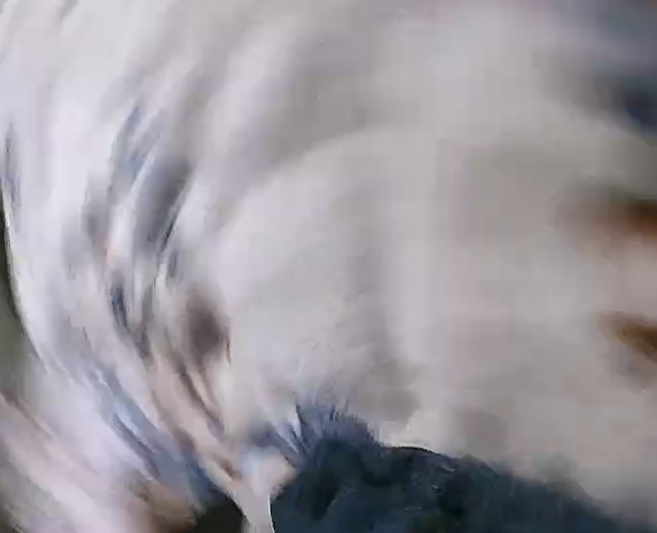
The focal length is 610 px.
What is the depth value of the point at (x=639, y=441)? [meters] Reply in plain English.
It's roughly 0.083 meters from the lens.
the depth at the point at (x=449, y=408)? [meters] Reply in plain English.
Approximately 0.106 meters.
is the point at (x=548, y=506) further away than 0.16 meters from cam
no
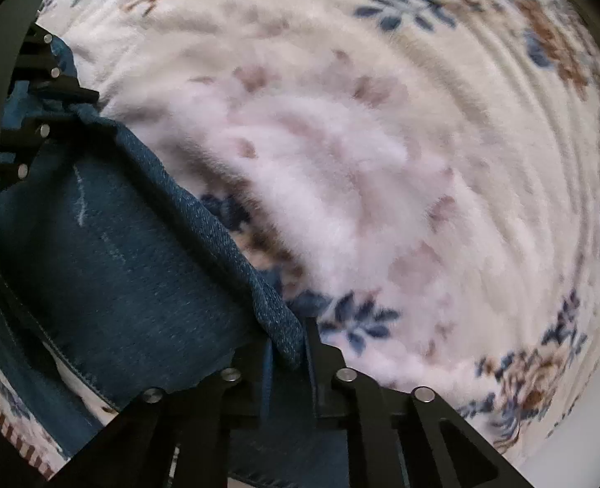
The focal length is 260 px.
What is the depth value of the point at (x=128, y=192)? [meters] Reply in plain English.
It's roughly 0.109 meters from the lens.
the depth at the point at (x=370, y=179)? [meters] Reply in plain English.
Approximately 0.112 meters.
is the point at (x=204, y=238) further away than 0.05 meters from cam
yes
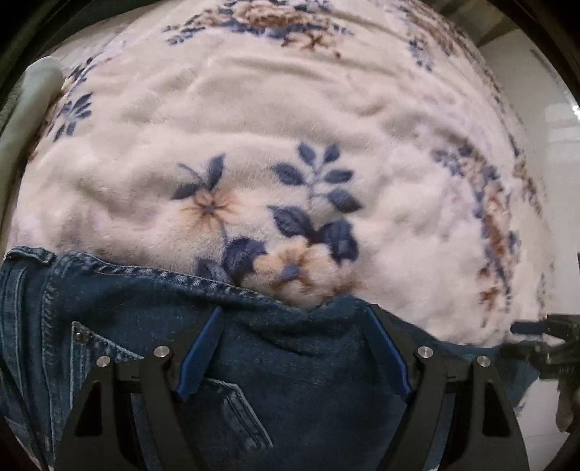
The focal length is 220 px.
What is the depth value of the point at (x=197, y=175)? [meters] Reply in plain English.
It's roughly 0.122 meters from the lens.
the depth at the point at (x=382, y=253)? [meters] Reply in plain English.
Approximately 0.142 meters.
is the point at (x=126, y=216) further away than 0.21 meters from cam
no
